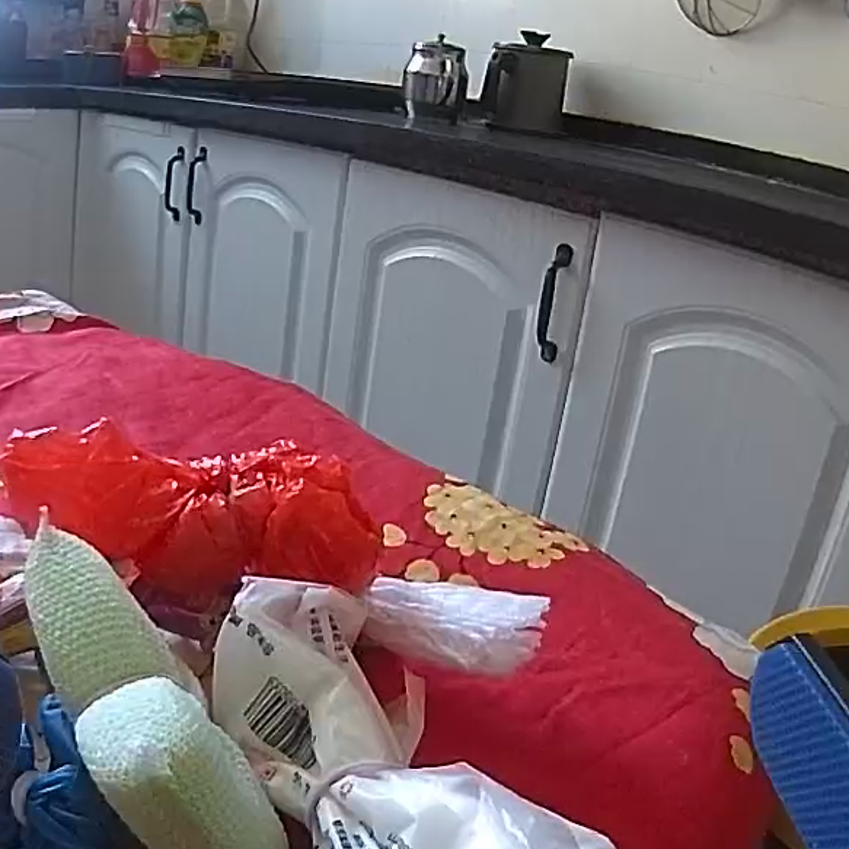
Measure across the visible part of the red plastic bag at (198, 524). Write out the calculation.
Real size ~ 13.4 cm
Endpoints: (10, 499), (379, 548)
Apparent size = sqrt((379 - 10)**2 + (548 - 499)**2) = 372 px
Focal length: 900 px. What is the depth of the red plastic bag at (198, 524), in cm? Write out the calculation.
Depth = focal length * real size / apparent size = 900 * 13.4 / 372 = 32.4 cm
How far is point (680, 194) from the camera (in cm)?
79.2
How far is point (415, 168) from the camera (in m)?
1.051
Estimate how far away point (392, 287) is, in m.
1.130
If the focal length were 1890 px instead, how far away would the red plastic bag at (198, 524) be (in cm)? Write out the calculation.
Depth = focal length * real size / apparent size = 1890 * 13.4 / 372 = 68.1 cm
